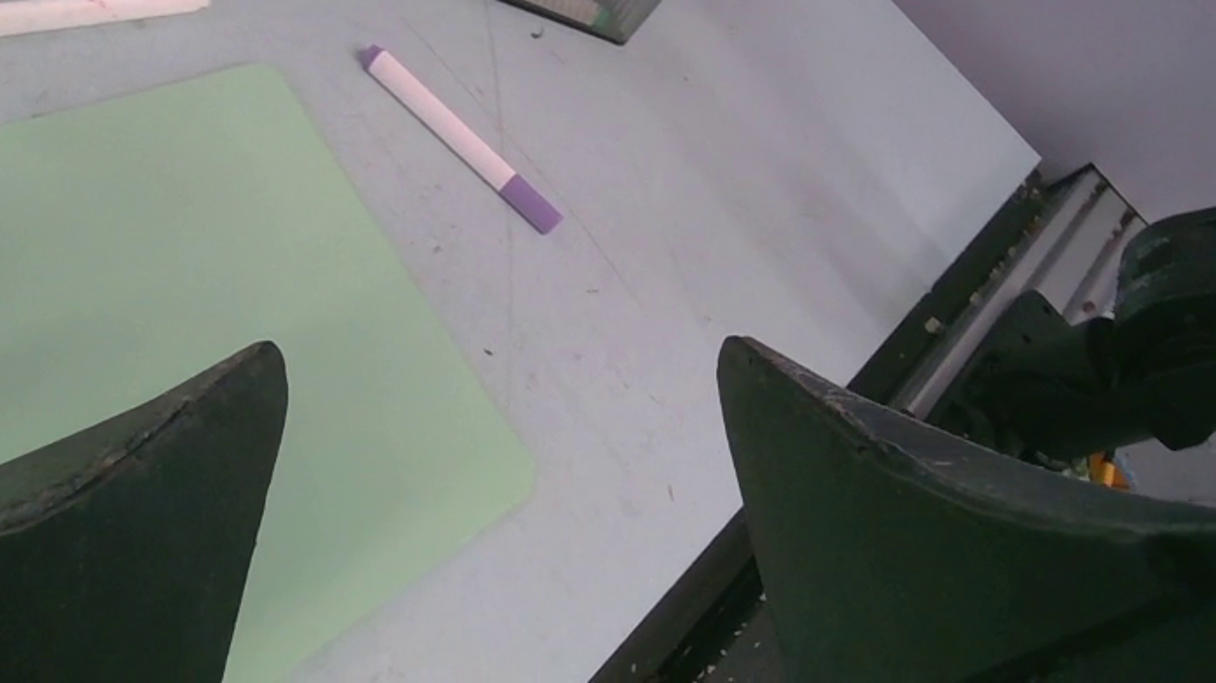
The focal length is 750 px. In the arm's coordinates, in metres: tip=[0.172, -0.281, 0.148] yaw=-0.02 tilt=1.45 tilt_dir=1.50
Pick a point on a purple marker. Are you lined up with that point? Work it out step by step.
Purple marker: pixel (381, 67)
Where the gripper would land if it went straight down: (345, 515)
Error right in the image ≈ -0.008 m (measured in the arm's xy plane; from this camera angle, the point appears right of the landing spot)
Error up in the image ≈ 0.205 m
Image right, in the arm's axes = (cos(yaw), sin(yaw)) = (cos(-0.02), sin(-0.02)) = (1.000, -0.020)
Image up, in the arm's axes = (-sin(yaw), cos(yaw)) = (0.020, 1.000)
Move = error right × image right + error up × image up = -0.008 × (1.000, -0.020) + 0.205 × (0.020, 1.000) = (-0.004, 0.205) m
New position = tip + move = (0.172, -0.281) + (-0.004, 0.205) = (0.168, -0.076) m
Length of the move = √((-0.004)² + 0.205²) = 0.205 m
Lined up (within 0.02 m)? 0.205 ≥ 0.02, so no
